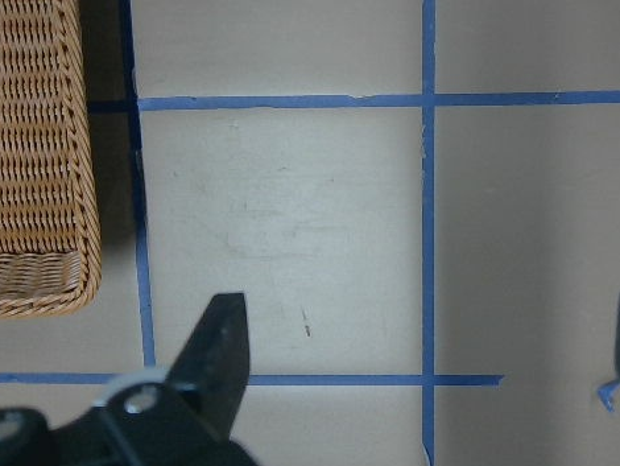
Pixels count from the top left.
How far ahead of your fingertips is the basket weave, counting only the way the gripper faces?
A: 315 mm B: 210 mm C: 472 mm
A: 315 mm
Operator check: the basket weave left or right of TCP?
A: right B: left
B: left
